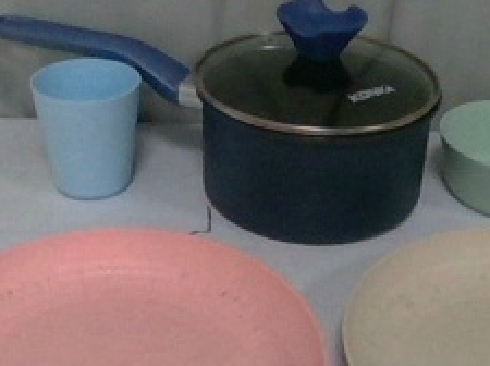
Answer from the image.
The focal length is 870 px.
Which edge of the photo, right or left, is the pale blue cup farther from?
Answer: right
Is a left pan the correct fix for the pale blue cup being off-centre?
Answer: yes
